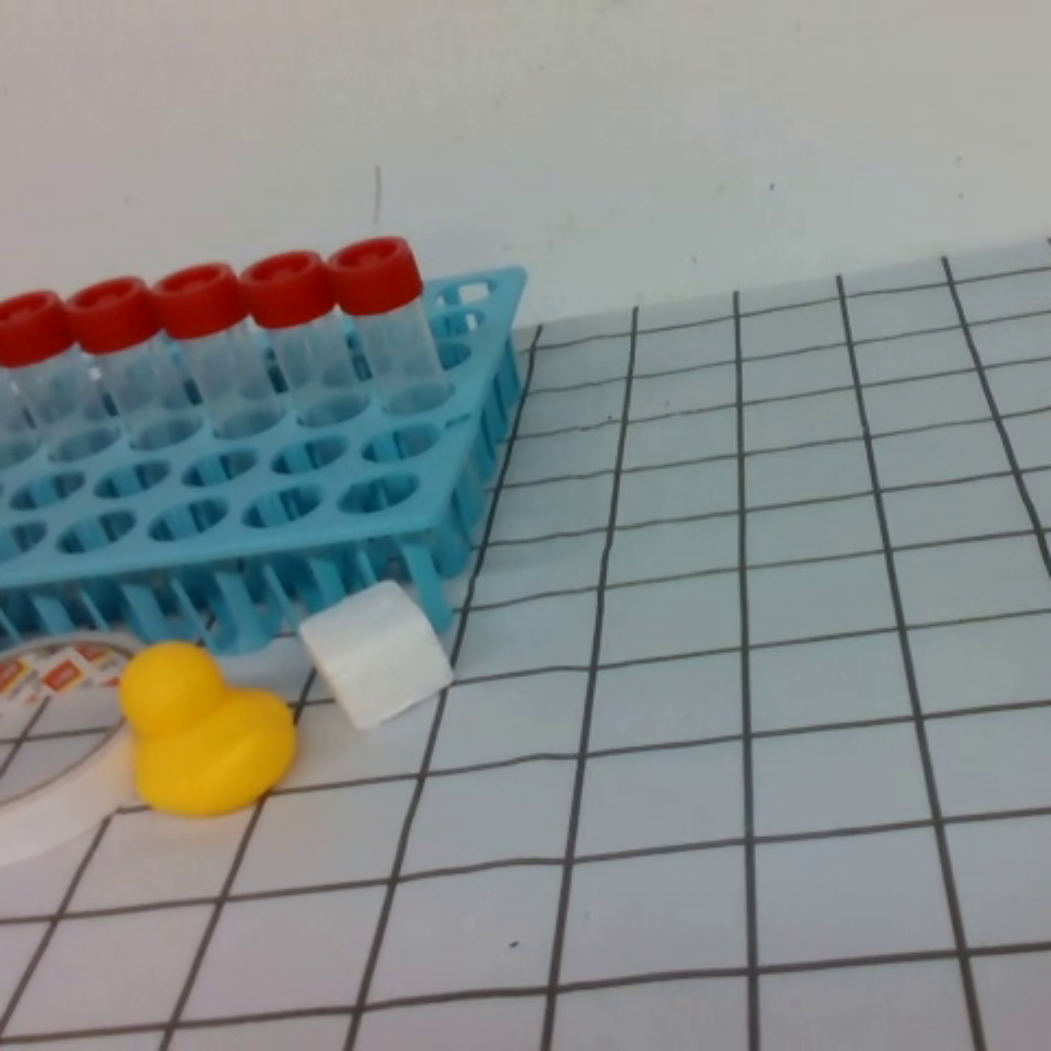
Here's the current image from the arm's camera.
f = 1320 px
Is the red cap near (373, 272) more than 10 mm wide, edge to edge? -> yes
How long would a straight line from the blue rack near (209, 537) to the red cap near (373, 272) be? I need it in millimetres. Use a full sentence. -> A string stretched from the blue rack near (209, 537) to the red cap near (373, 272) would measure 86 mm.
